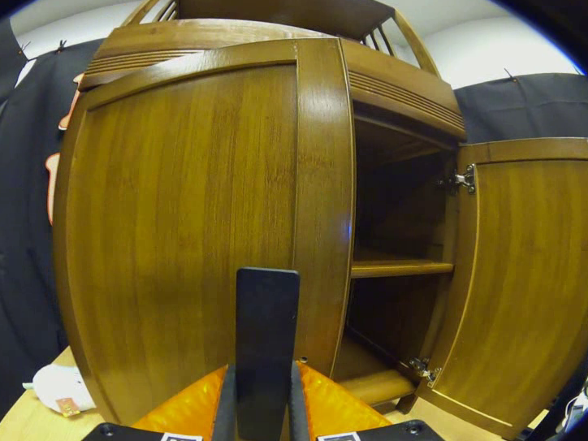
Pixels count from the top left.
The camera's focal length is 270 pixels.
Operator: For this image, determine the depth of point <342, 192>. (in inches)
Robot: It's 6.0 inches away.
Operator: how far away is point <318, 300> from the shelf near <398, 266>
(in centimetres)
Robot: They're about 21.9 centimetres apart.
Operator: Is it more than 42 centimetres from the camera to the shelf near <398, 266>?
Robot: no
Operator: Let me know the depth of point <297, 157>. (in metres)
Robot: Depth: 0.155 metres.
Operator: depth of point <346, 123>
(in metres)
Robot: Roughly 0.152 metres.
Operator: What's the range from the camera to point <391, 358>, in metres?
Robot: Somewhere near 0.448 metres.
